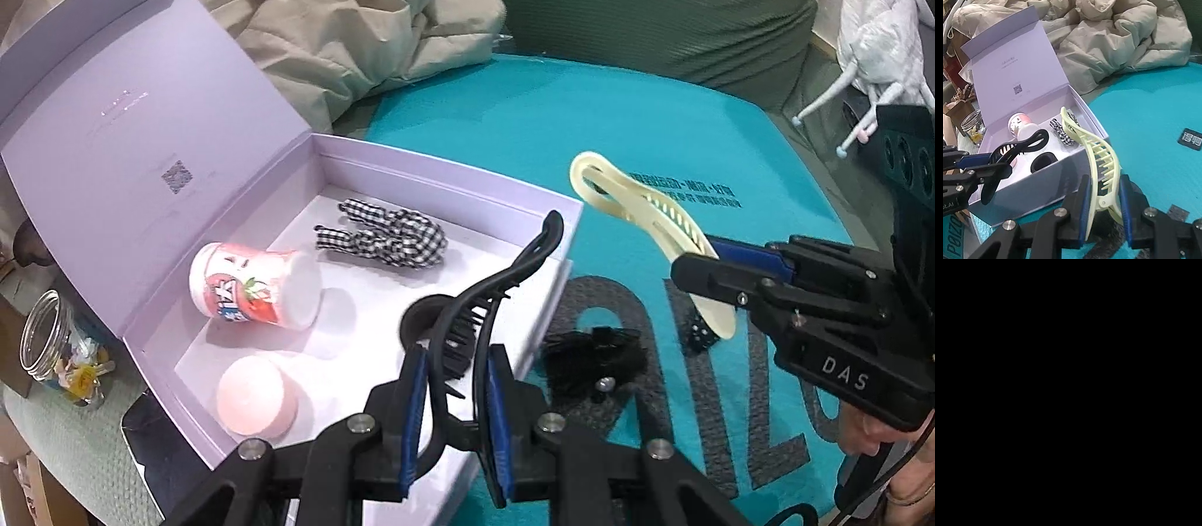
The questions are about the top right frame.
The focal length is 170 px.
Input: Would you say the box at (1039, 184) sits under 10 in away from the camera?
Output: yes
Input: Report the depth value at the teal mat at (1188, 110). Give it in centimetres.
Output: approximately 25.3 cm
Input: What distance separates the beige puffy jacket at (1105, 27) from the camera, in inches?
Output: approximately 14.6 in
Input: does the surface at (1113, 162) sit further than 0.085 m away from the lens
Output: yes
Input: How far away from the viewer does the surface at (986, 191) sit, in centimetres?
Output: approximately 15.6 cm
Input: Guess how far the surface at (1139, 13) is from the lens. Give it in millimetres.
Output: approximately 328 mm
